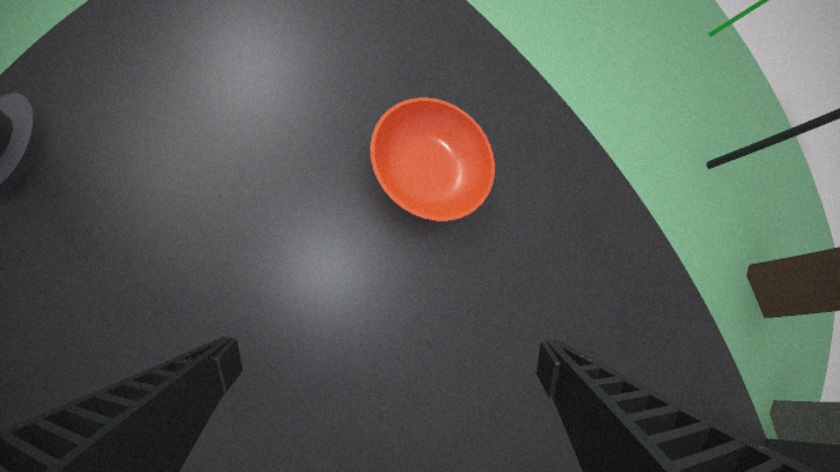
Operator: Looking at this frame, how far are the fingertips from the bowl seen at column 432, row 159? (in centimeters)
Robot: Looks like 23.0 cm.
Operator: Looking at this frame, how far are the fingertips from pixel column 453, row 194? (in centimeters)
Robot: Looks like 21.8 cm.
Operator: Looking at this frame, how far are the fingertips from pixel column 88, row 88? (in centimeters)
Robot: Looks like 34.4 cm.
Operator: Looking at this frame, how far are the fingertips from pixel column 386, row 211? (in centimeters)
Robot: Looks like 19.7 cm.
